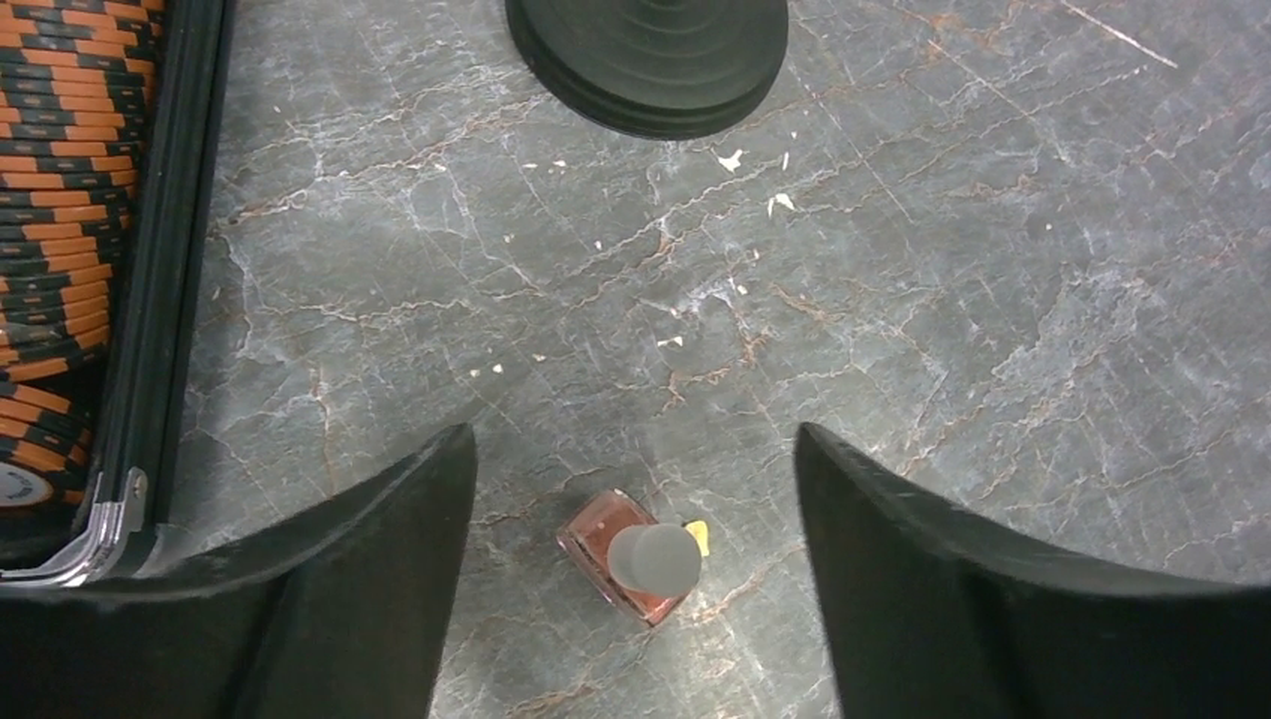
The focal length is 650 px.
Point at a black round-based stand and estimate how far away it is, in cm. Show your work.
Location: (660, 66)
Endpoints: (531, 69), (778, 69)
Span in pixels = 778 - 531 = 247 px
Physical span ~ 9.3 cm
Distance = focal length * physical span / span in pixels = 650 * 9.3 / 247 = 24.5 cm
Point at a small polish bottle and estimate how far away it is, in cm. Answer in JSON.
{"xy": [646, 560], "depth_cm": 14.2}
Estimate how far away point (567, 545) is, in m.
0.188
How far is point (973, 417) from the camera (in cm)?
24.1
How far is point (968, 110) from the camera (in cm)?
28.1
